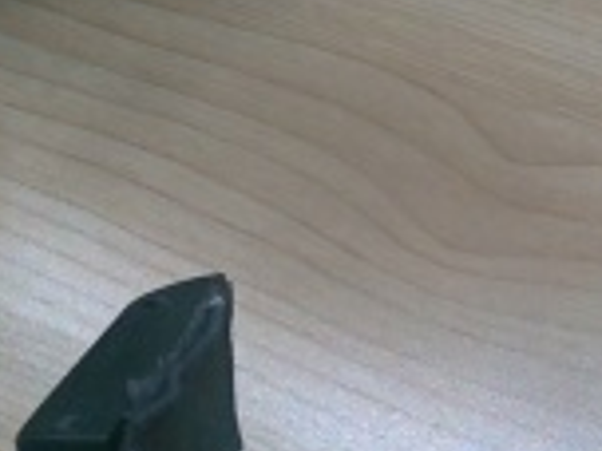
Prompt: What's the distance between the surface at (104,156) and the surface at (520,417)?
Response: approx. 10.6 cm

Prompt: What distance is the surface at (520,417) from the camera at?
Response: approx. 14.9 cm

Prompt: What's the z-distance of the surface at (600,140) from the camera?
Response: approx. 17.9 cm

